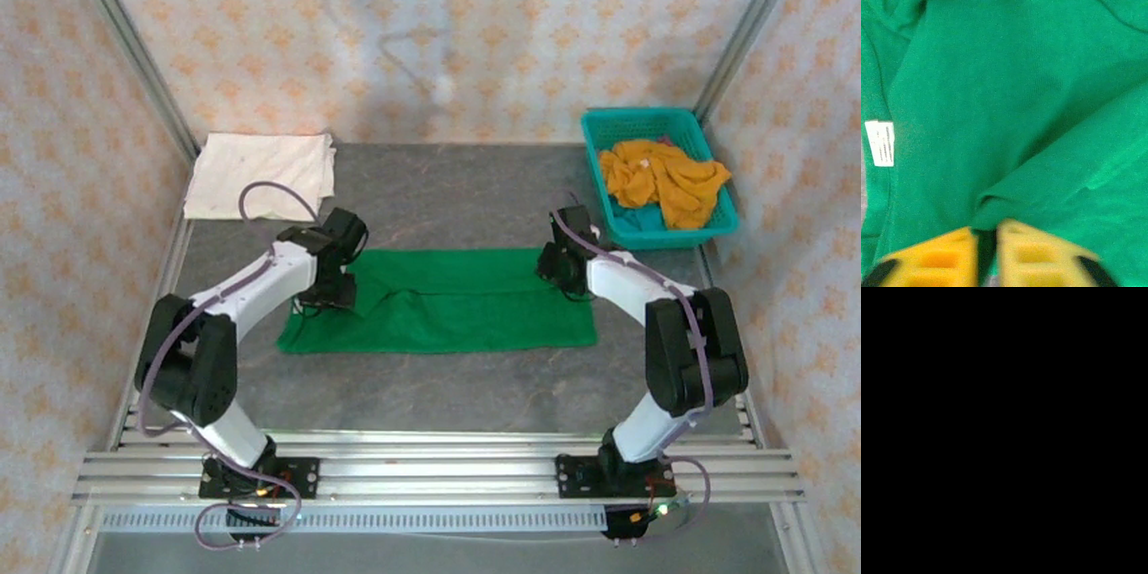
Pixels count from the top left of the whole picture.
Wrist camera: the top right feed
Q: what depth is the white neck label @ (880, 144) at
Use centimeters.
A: roughly 15.0 cm
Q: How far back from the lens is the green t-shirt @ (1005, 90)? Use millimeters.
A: roughly 131 mm
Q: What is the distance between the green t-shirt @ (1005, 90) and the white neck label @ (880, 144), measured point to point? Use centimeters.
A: roughly 9.0 cm
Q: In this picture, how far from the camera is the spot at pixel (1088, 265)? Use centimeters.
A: roughly 6.1 cm
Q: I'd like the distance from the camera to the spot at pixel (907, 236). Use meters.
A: roughly 0.148 m
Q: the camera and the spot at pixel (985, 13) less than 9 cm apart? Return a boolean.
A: false
